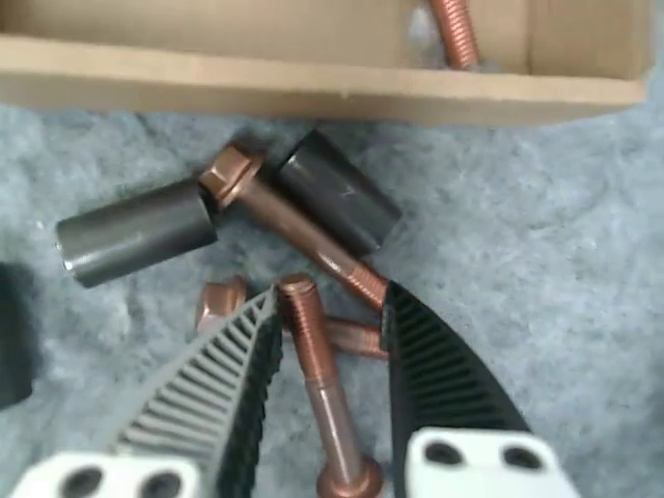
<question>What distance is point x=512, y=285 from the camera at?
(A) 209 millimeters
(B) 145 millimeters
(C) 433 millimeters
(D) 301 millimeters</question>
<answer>B</answer>
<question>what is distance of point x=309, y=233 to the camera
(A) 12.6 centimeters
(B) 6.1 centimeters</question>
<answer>A</answer>
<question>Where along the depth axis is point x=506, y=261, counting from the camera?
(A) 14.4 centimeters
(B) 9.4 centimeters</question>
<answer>A</answer>
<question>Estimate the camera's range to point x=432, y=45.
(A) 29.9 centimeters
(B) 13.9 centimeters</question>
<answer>B</answer>
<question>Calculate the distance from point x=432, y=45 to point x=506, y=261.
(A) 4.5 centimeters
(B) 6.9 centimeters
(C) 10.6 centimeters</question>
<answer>B</answer>
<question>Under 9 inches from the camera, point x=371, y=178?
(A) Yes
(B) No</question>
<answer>A</answer>
